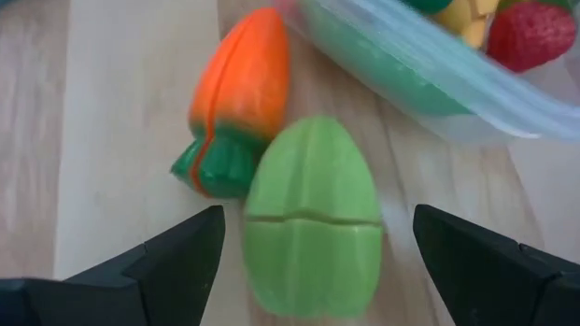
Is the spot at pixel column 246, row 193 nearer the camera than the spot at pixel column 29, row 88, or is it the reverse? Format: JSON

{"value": "spot at pixel column 246, row 193"}

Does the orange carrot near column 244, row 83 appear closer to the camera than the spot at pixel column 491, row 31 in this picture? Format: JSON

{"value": true}

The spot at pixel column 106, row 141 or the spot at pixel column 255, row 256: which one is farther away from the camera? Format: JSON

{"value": "spot at pixel column 106, row 141"}

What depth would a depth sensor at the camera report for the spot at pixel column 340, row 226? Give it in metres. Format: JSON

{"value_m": 0.101}

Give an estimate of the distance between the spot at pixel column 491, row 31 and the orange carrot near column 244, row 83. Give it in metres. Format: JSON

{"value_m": 0.119}

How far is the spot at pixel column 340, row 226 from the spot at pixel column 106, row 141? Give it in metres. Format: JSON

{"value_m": 0.127}

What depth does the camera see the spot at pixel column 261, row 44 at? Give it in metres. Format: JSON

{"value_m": 0.128}

